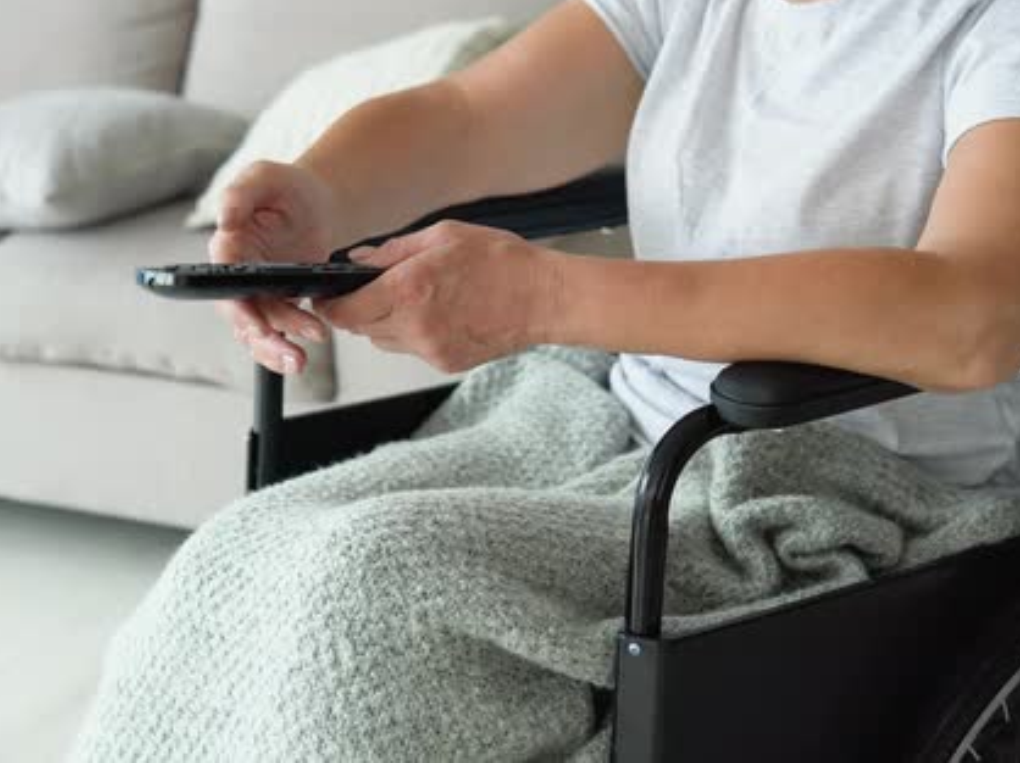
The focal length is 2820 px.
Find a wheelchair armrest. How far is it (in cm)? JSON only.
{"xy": [867, 391], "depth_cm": 189.0}
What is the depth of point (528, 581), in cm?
194.1
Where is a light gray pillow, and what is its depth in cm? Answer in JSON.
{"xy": [67, 157], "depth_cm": 333.3}
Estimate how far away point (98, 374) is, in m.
3.361
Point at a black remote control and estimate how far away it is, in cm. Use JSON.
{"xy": [255, 281], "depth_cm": 190.4}
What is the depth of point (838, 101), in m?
2.150
